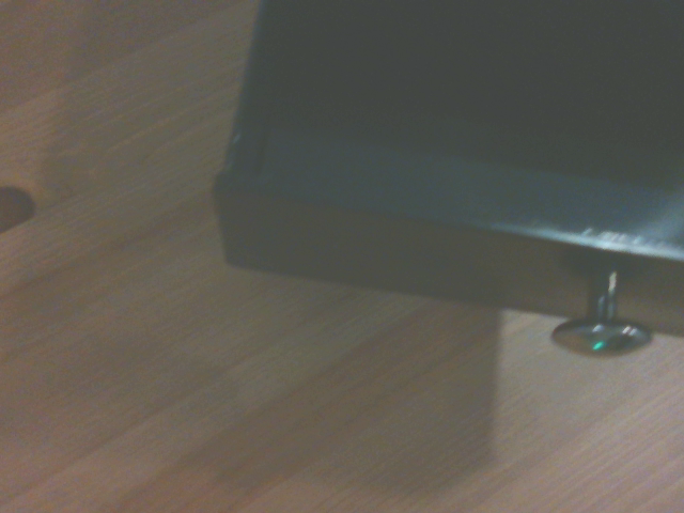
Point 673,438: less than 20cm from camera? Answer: No.
